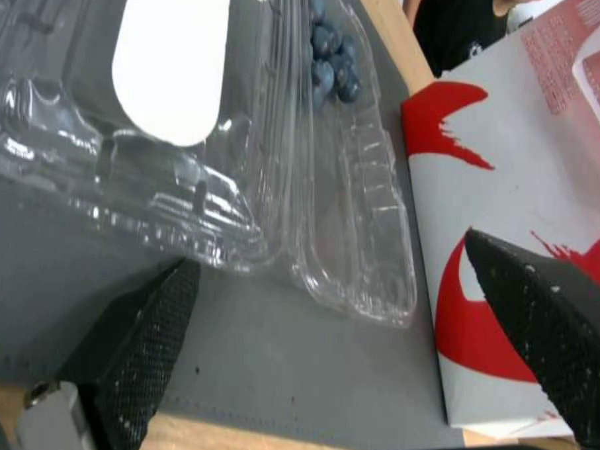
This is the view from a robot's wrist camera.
- 10 centimeters: is the spot at (235,31) farther than that from the camera? Return a boolean.
- true
- How far do you reckon the spot at (215,105) is from the spot at (299,116) in centimeters?
- about 6.1 centimeters
- For the log: distance between the spot at (509,226) and the spot at (257,293) in centimeters?
- about 24.8 centimeters
